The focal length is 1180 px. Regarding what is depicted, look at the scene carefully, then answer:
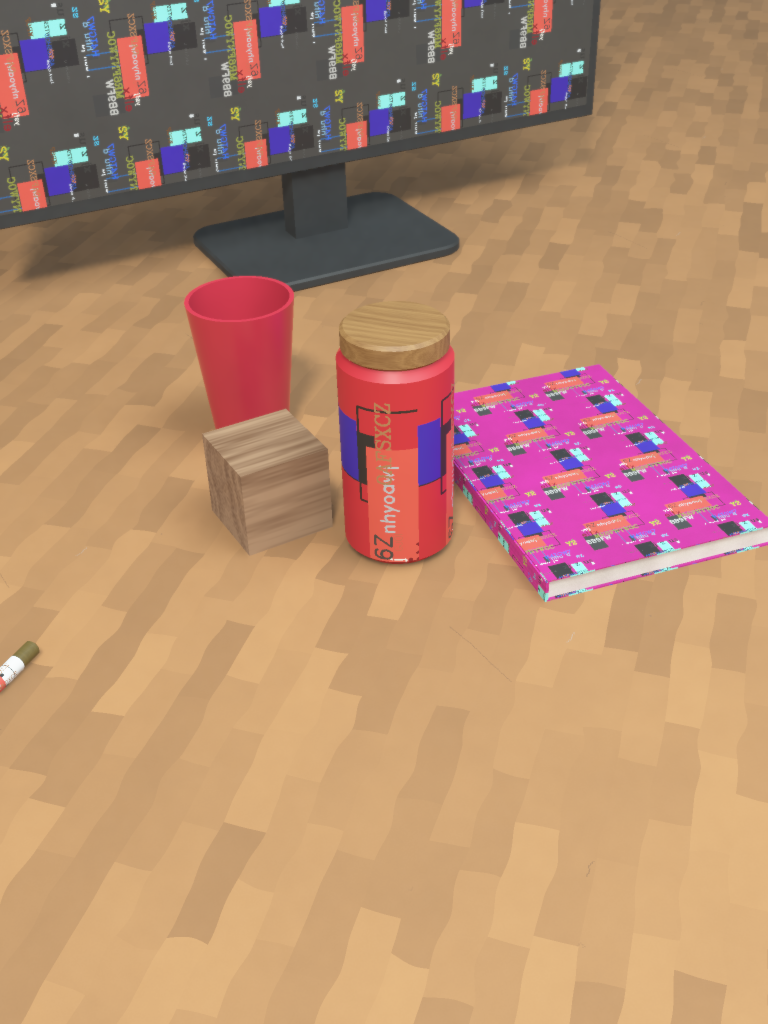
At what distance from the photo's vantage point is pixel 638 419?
81.7 centimetres

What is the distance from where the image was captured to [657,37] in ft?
5.78

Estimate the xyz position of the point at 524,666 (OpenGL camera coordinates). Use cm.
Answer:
(7.6, -8.3, -63.6)

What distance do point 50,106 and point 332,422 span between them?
35.8cm

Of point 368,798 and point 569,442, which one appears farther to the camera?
point 569,442

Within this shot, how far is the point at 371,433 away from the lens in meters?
0.66

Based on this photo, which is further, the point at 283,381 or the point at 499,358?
the point at 499,358

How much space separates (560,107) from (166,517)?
65.8cm

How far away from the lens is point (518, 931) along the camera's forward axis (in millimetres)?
500

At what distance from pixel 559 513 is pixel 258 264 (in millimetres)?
467

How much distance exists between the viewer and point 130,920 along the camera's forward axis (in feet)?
1.67

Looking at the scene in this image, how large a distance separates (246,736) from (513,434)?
309mm

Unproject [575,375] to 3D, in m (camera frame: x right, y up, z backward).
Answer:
(0.142, 0.101, -0.872)

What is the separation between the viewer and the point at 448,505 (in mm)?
704

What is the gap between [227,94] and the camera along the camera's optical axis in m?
1.01

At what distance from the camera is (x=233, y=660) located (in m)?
0.65

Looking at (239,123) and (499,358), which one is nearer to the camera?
(499,358)
